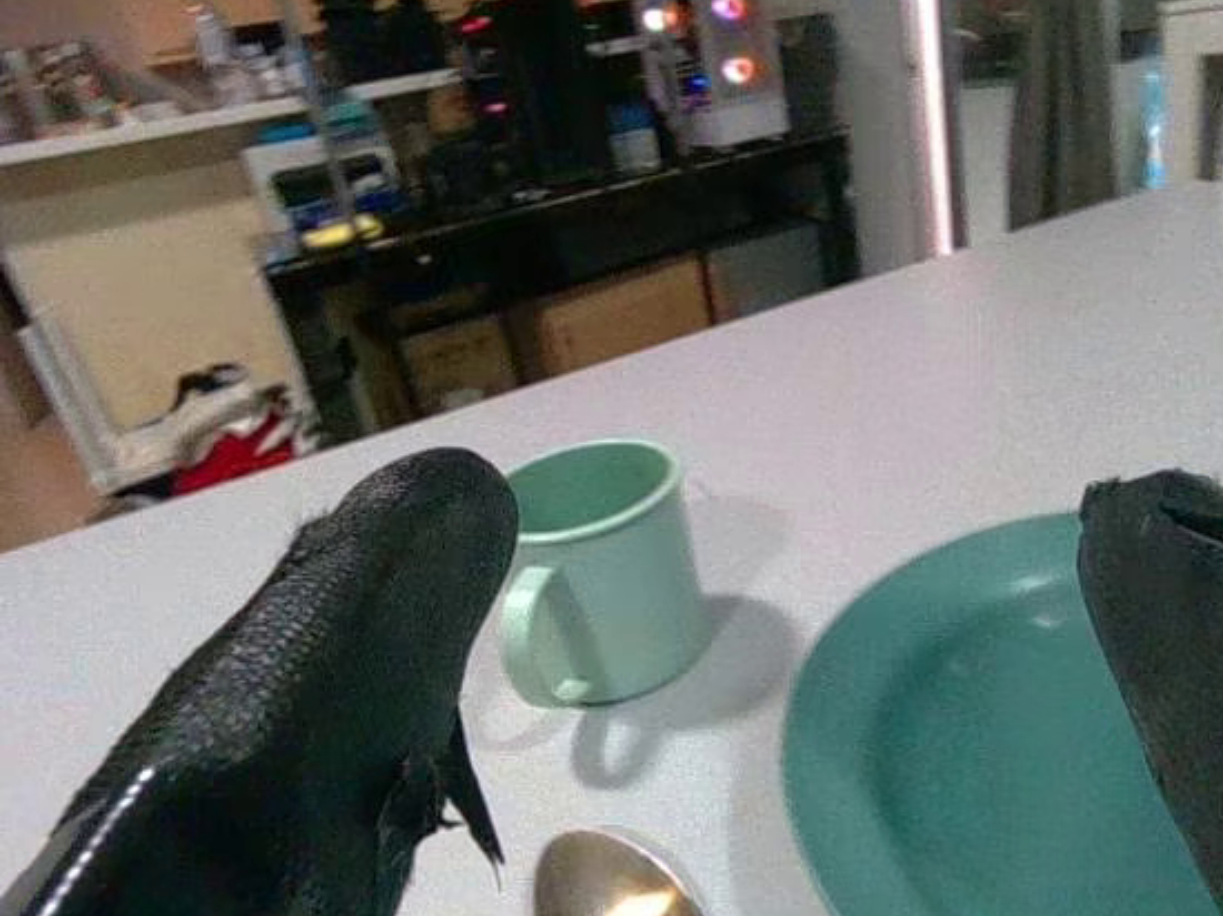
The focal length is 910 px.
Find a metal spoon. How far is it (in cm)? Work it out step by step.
Position in the image: (610, 901)
Edge pixels: (534, 894), (688, 894)
Size in the image = 688 - 534 = 154 px
True size ≈ 4.1 cm
Depth = focal length · true size / size in the image = 910 · 4.1 / 154 = 24.2 cm
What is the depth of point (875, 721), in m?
0.274
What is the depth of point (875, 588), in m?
0.317
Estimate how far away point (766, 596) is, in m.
0.382
